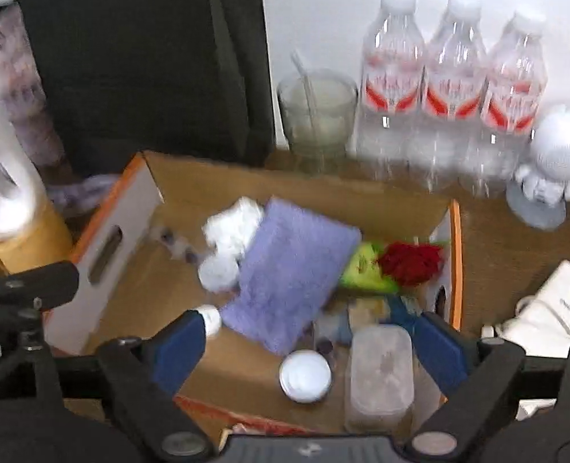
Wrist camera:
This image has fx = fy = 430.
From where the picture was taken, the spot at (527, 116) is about 36.0 cm away.
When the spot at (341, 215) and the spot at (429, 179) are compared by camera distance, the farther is the spot at (429, 179).
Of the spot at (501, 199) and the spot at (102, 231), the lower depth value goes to the spot at (102, 231).
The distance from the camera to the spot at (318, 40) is 42.5 cm.
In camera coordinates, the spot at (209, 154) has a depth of 43.4 cm.
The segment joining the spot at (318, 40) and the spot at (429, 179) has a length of 20.6 cm.
